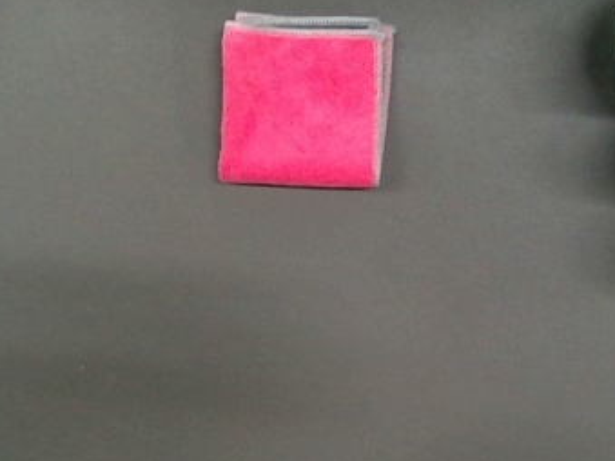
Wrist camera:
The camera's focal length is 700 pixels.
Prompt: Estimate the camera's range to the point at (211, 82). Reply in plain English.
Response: The camera's distance to the point at (211, 82) comes out to 54.1 cm.

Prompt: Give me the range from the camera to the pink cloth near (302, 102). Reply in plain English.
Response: The pink cloth near (302, 102) is at a depth of 51.9 cm.

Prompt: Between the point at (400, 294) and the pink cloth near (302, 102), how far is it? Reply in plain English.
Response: From the pink cloth near (302, 102) to the point at (400, 294) it is 16.7 cm.

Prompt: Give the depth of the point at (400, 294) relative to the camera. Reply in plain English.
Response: The camera is separated from the point at (400, 294) by 55.7 cm.

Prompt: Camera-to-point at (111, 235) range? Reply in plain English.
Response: The z-distance from the camera to the point at (111, 235) is 56.5 cm.

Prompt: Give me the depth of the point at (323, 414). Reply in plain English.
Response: The scene depth at the point at (323, 414) is 57.7 cm.

